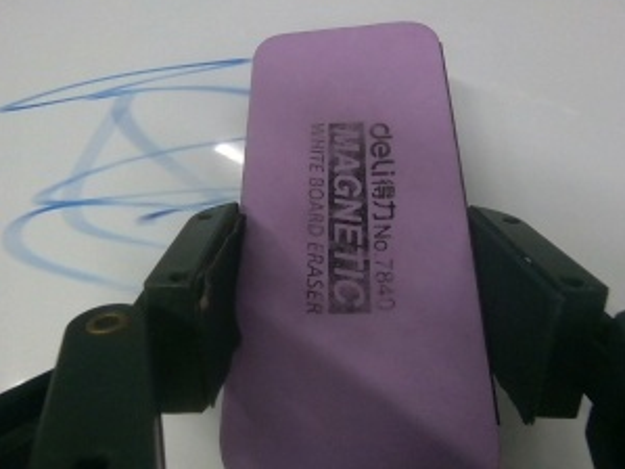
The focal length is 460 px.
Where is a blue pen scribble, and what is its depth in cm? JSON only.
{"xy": [61, 199], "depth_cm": 14.7}
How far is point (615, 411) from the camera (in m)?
0.061
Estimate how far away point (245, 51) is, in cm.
16.4
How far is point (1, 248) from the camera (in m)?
0.143
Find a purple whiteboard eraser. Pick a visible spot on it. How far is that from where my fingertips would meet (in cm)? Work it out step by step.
Where the fingertips would meet: pixel (342, 244), depth ≈ 11.2 cm
Purple whiteboard eraser: pixel (358, 390), depth ≈ 7.6 cm
Forward = object depth - fingertip depth = 7.6 - 11.2 = -3.6 cm
Right of the fingertips ≈ 0.0 cm
Down from the fingertips ≈ 2.3 cm
Total distance = √(forward² + right² + down²) = √((-3.6)² + 0.0² + 2.3²) = 4.3 cm
